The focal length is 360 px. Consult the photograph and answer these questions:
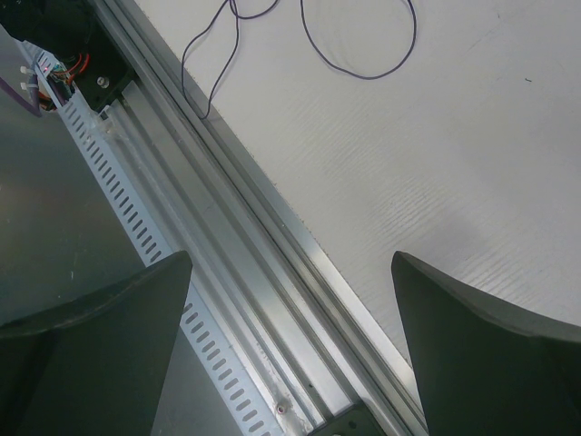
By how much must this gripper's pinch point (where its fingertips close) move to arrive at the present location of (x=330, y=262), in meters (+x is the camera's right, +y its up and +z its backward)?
(0.035, -0.017, -0.159)

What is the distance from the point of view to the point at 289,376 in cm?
31.3

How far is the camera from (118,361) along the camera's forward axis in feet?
0.30

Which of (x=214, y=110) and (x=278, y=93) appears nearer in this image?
(x=278, y=93)

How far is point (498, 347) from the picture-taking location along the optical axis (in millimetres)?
73

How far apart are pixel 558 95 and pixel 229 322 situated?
1.070 feet

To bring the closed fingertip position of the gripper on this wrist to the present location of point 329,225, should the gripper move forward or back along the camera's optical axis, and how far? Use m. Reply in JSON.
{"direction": "forward", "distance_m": 0.162}

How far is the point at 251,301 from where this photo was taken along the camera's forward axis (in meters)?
0.33

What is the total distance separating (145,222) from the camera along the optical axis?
38.3 cm

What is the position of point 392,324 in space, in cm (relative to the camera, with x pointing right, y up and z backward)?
(8.2, -8.3, -28.7)

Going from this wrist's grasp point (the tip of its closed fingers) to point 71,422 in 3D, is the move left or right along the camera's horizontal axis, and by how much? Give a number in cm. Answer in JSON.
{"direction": "left", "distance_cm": 4.5}

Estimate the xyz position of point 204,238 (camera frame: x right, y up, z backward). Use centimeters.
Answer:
(-8.7, -1.6, -35.4)

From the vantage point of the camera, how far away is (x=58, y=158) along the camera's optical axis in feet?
1.45

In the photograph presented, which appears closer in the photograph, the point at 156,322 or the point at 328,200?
the point at 156,322

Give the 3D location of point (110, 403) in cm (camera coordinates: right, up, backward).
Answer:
(-4.5, -4.5, -8.7)

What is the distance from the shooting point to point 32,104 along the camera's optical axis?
1.530ft

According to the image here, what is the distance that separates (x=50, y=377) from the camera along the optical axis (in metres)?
0.07

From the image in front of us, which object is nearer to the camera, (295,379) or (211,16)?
(295,379)

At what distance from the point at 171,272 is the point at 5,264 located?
0.47 m

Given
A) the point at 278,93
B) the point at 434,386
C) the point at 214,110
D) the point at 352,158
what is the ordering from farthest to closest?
1. the point at 214,110
2. the point at 278,93
3. the point at 352,158
4. the point at 434,386

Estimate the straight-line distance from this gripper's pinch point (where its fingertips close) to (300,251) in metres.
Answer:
0.17

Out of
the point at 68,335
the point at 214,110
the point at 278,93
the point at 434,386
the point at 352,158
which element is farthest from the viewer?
the point at 214,110

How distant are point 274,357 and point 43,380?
27.4cm

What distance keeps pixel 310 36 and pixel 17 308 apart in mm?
475

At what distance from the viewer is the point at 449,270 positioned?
27.4 centimetres

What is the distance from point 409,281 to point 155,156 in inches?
13.08

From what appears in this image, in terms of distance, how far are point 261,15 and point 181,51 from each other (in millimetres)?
99
